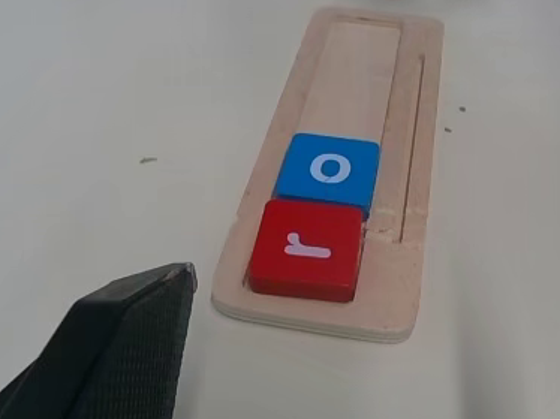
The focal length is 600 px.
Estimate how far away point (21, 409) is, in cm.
6.2
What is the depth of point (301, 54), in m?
0.263
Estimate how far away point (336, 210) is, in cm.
18.8
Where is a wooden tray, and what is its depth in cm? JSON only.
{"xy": [364, 77], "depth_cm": 25.2}
